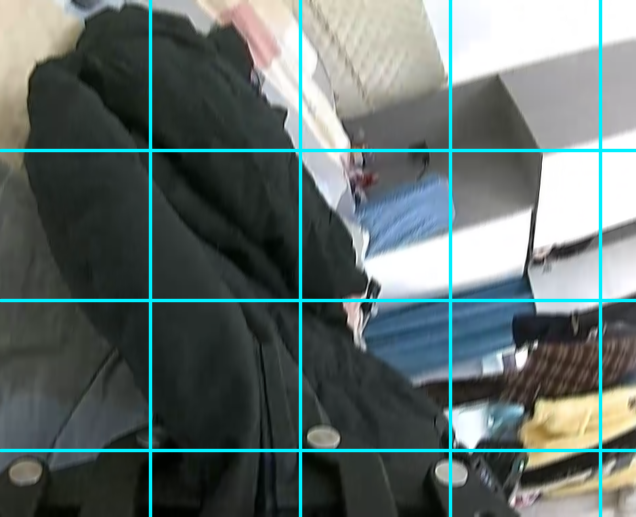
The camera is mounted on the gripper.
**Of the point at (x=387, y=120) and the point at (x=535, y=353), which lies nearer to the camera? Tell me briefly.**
The point at (x=535, y=353) is nearer the lens.

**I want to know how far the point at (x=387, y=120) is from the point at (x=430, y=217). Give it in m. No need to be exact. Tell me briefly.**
0.5 m or so.

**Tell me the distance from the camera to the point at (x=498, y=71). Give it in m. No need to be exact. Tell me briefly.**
Maybe 1.6 m.

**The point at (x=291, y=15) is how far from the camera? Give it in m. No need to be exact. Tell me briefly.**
Estimated at 1.0 m.

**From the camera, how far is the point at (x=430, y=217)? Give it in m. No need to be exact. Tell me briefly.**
Looks like 1.6 m.

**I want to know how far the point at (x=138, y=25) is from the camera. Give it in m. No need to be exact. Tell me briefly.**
Roughly 0.3 m from the viewpoint.

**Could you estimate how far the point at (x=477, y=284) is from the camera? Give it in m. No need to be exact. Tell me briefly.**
Looks like 2.3 m.

